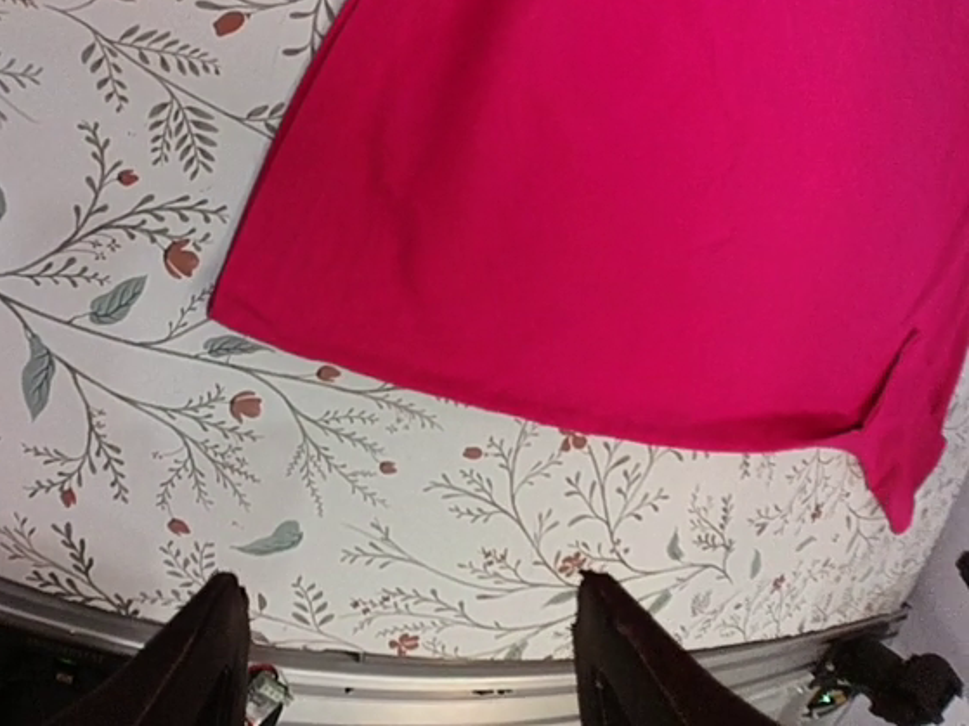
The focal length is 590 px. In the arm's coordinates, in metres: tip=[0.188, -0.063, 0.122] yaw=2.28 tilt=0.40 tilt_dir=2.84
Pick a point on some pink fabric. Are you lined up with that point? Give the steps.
Pink fabric: pixel (616, 170)
Going straight down, the gripper lands at: (296, 372)
Gap right in the picture ≈ 0.133 m
Gap up in the picture ≈ 0.070 m
Picture right, in the arm's axes = (cos(yaw), sin(yaw)) = (cos(2.28), sin(2.28)) = (-0.651, 0.759)
Picture up, in the arm's axes = (-sin(yaw), cos(yaw)) = (-0.759, -0.651)
Move = gap right × picture right + gap up × picture up = 0.133 × (-0.651, 0.759) + 0.070 × (-0.759, -0.651) = (-0.140, 0.055) m
Target = tip + move = (0.188, -0.063) + (-0.140, 0.055) = (0.048, -0.008) m
Length of the move = √((-0.140)² + 0.055²) = 0.150 m
Lined up (within 0.02 m)? 0.150 ≥ 0.02, so no
